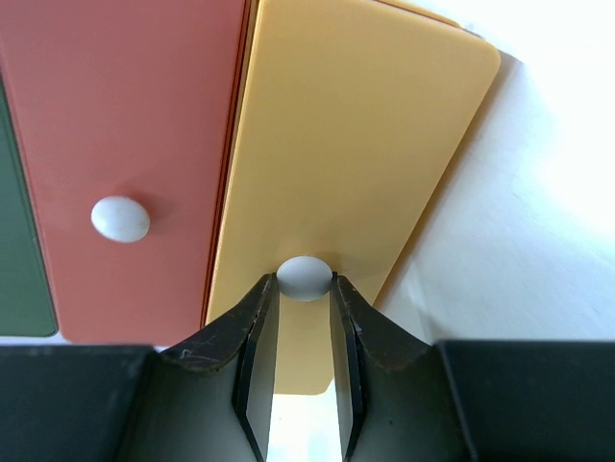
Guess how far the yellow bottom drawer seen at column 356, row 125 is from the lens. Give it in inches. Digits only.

4.5

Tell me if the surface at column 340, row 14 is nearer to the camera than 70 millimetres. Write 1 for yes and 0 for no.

0

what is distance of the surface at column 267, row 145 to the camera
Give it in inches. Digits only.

4.6

